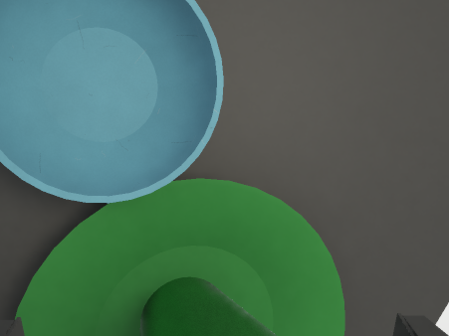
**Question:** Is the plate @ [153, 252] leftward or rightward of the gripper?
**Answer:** left

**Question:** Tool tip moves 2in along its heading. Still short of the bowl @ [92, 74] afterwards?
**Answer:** Yes.

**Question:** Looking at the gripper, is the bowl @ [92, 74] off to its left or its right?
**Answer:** left

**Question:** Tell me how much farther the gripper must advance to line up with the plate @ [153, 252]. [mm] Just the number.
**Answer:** 89

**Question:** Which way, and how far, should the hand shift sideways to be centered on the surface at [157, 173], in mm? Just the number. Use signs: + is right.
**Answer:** -24

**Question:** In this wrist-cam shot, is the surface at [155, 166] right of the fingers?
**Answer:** No.

